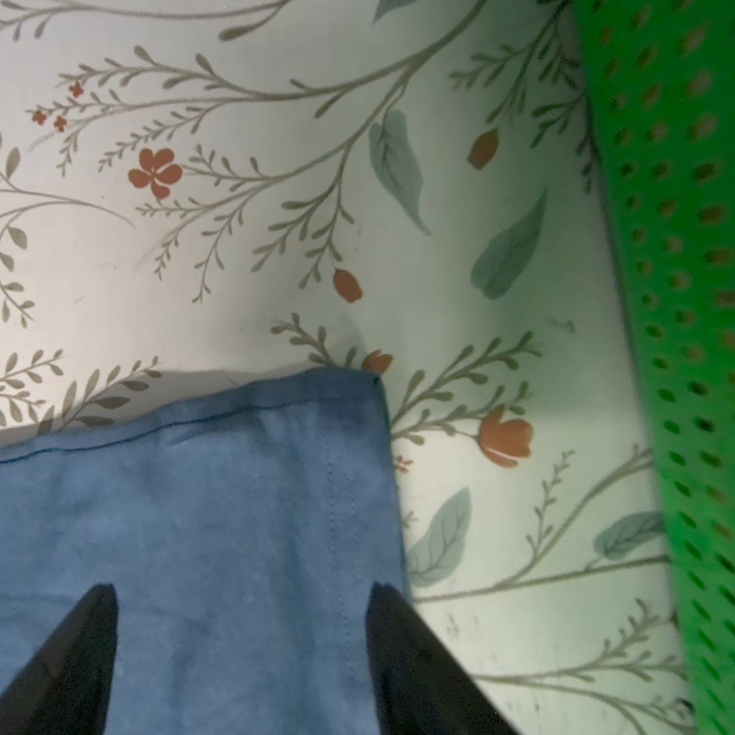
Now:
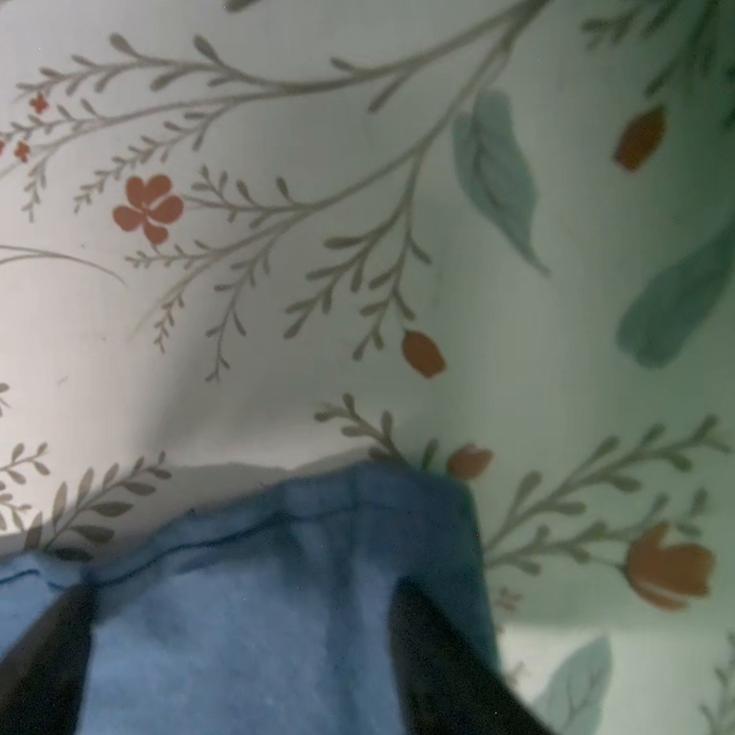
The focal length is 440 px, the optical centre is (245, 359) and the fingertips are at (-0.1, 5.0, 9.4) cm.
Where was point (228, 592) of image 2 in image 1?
[208, 459]
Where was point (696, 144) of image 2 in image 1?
[516, 155]
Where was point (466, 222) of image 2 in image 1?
[377, 196]
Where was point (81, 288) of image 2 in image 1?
[99, 228]
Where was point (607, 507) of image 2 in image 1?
[466, 395]
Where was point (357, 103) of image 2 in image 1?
[307, 110]
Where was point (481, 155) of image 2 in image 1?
[387, 152]
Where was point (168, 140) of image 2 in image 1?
[173, 124]
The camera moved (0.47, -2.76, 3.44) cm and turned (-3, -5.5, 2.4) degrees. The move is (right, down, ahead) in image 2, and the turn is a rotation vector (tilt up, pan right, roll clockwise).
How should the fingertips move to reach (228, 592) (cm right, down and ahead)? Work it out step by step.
Match in image 1: (208, 459)
Lens distortion: small
Without the rotation = (208, 459) rotated by (3, 5.5, -2.4) degrees = (254, 435)
Shift in y = 435 - 592 = -157 px
Pixels from centre = 435 - 359 = 76 px
Depth = (focal length × move down - pixels from centre × move ahead) / shift = (440 × (-2.76) - 76 × 3.44) / (-157) = (-1214.4 - 261.44) / (-157) = -1475.84 / (-157) = 9.4 cm
Right of the camera ≈ -0.4 cm
Down from the camera ≈ 4.6 cm
Offset = (right, down, depth) - fingertips = (-0.4, 4.6, 9.4) - (-0.1, 5.0, 9.4) = (-0.3, -0.4, 0.0) cm
If I closed now, would that point be between the fingertips? yes
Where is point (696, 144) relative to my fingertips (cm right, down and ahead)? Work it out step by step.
Match in image 1: (516, 155)
Lens distortion: small
Without the rotation = (516, 155) rotated by (3, 5.5, -2.4) degrees = (577, 98)
Shift in x = 577 - 696 = -119 px
Pixels from centre = 577 - 245 = 332 px
Depth = (focal length × move right - pixels from centre × move ahead) / shift = (440 × 0.47 - 332 × 3.44) / (-119) = (206.8 - 1142.08) / (-119) = -935.28 / (-119) = 7.9 cm
Right of the camera ≈ 8.2 cm
Down from the camera ≈ -3.6 cm
Offset = (right, down, depth) - fingertips = (8.2, -3.6, 7.9) - (-0.1, 5.0, 9.4) = (8.3, -8.6, -1.5) cm
If I closed now, would that point be between the fingertips? no
